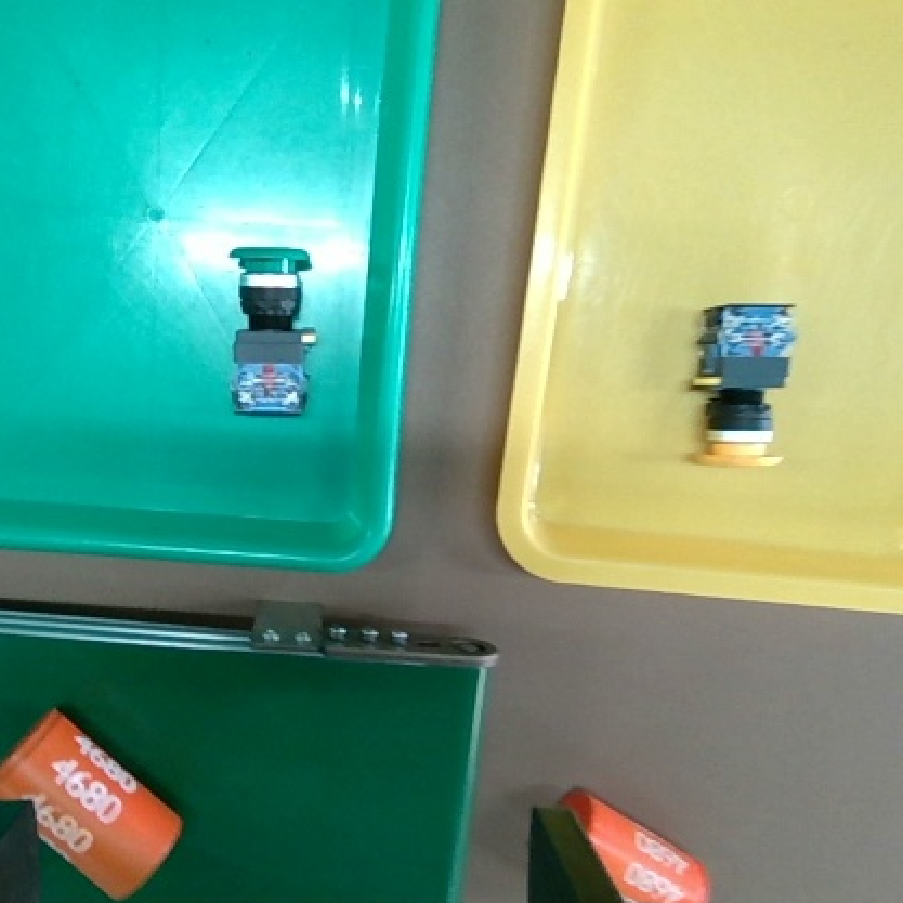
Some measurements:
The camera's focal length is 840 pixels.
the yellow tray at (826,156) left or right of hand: right
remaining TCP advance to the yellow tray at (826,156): 263mm
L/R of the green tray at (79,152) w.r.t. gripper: left
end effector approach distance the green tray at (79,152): 266mm
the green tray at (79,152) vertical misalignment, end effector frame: up by 210mm
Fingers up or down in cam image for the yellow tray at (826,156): up
